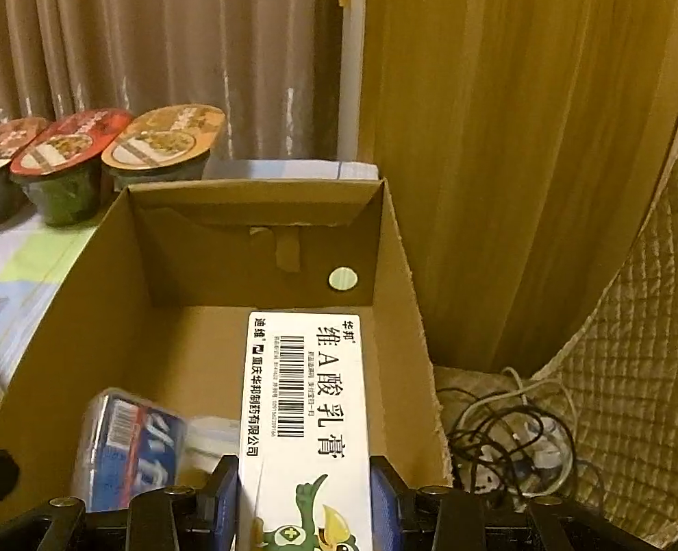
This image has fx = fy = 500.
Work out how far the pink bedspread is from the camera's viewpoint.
No pink bedspread in this image.
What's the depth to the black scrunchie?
Black scrunchie not found.
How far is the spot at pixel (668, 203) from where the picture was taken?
24.0 inches.
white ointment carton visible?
Yes.
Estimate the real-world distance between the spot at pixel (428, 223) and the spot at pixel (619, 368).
14.6 inches.
